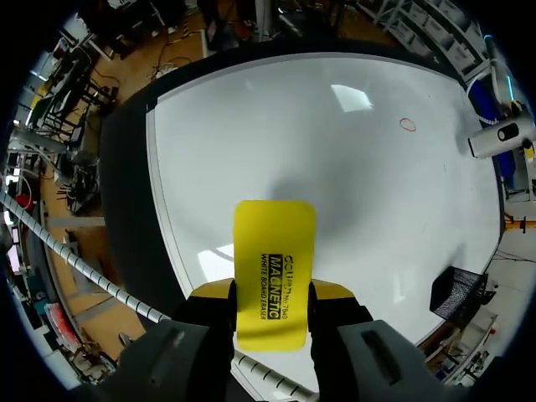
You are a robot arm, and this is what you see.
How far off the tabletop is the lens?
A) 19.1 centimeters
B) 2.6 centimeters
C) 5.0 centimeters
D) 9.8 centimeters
A) 19.1 centimeters
